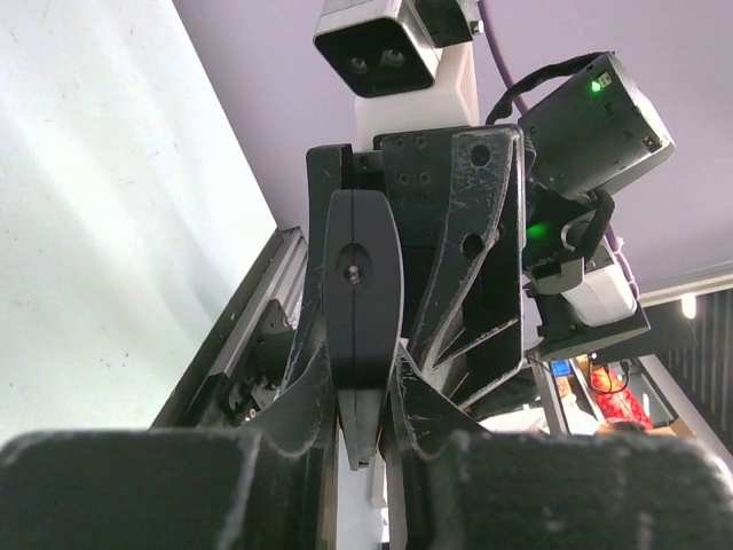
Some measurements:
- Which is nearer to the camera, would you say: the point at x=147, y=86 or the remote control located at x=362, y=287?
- The remote control located at x=362, y=287
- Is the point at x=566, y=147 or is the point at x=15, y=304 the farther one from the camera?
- The point at x=15, y=304
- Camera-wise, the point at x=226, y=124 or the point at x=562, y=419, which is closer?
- The point at x=226, y=124
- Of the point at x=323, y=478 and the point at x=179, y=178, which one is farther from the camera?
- The point at x=179, y=178
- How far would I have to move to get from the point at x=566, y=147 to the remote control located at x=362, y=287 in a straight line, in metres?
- About 0.182 meters
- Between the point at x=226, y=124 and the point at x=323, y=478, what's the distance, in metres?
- About 0.643 meters
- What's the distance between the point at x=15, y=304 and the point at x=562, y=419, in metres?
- About 1.010 meters
